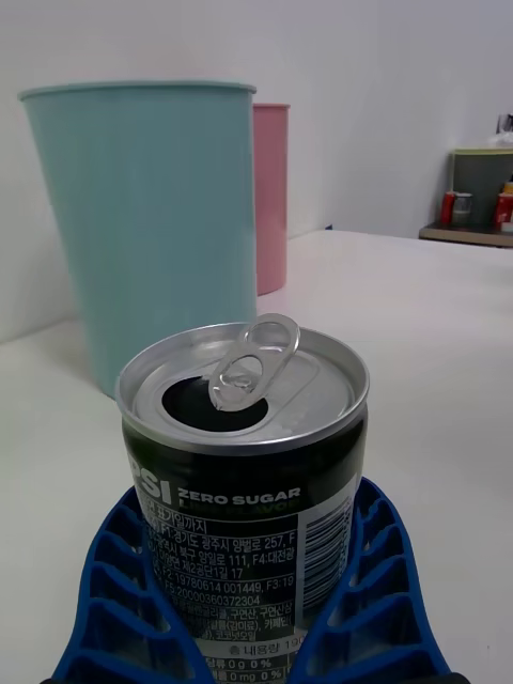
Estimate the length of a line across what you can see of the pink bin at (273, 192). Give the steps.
True size ≈ 22.1 cm
Edges: (271, 104), (271, 292)
Size in the image = 292 − 104 = 188 px
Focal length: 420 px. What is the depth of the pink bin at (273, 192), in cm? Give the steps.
Depth = focal length × true size ÷ size in the image = 420 × 22.1 ÷ 188 = 49.4 cm
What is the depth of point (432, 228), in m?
1.424
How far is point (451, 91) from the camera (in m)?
1.326
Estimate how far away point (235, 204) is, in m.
0.297
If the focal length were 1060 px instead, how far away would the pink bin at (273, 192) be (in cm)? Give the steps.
Depth = focal length × true size ÷ size in the image = 1060 × 22.1 ÷ 188 = 124.6 cm
